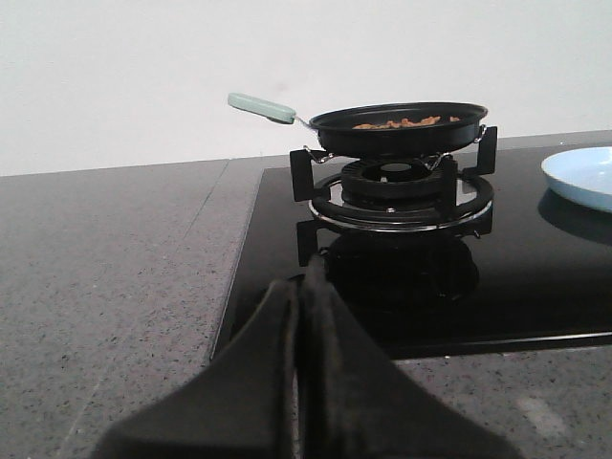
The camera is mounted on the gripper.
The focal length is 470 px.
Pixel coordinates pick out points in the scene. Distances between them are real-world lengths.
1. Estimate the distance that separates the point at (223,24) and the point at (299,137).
194 millimetres
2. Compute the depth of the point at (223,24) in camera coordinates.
668 millimetres from the camera.
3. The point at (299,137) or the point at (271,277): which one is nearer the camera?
The point at (271,277) is closer.
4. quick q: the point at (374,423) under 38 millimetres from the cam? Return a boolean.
false
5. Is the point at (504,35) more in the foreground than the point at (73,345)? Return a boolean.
false
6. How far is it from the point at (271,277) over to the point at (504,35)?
My estimate is 551 millimetres.
